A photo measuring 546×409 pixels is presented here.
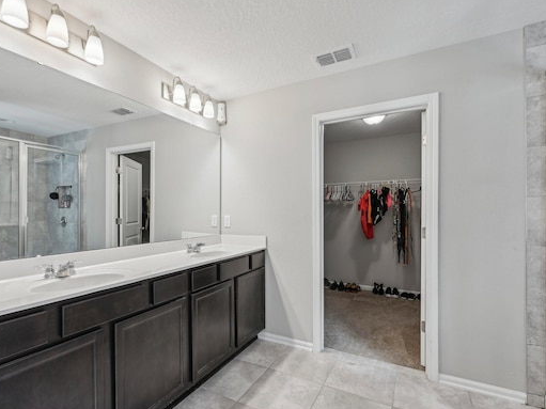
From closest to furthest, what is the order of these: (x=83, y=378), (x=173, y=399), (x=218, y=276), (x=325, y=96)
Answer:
(x=83, y=378) < (x=173, y=399) < (x=218, y=276) < (x=325, y=96)

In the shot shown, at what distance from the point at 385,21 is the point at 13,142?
2.31m

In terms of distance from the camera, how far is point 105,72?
191 cm

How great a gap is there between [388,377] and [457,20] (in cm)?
249

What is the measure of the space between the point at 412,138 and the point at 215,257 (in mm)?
3699

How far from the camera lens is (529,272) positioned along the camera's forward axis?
1.98 meters

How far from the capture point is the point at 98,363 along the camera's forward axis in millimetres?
1326

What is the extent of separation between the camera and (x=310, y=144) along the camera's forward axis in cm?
268

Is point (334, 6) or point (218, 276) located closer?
point (334, 6)

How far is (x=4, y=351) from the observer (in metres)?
1.01

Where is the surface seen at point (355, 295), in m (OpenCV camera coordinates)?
(1.20, 1.35, 4.38)

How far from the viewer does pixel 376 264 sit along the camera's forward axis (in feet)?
15.4

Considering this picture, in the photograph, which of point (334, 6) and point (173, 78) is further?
point (173, 78)

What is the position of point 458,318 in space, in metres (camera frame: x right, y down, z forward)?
(1.32, 0.82, 2.16)

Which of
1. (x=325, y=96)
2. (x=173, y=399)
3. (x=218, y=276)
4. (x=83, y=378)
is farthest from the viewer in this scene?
(x=325, y=96)

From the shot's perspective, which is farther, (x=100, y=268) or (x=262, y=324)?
(x=262, y=324)

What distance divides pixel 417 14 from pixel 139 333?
2469mm

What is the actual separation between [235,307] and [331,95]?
1981 mm

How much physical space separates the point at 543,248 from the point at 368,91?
5.29 feet

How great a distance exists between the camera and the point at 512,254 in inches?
80.1

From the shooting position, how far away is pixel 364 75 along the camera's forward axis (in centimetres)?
249

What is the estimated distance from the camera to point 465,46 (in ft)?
7.14

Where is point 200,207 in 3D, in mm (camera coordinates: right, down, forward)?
(-722, 35, 2853)
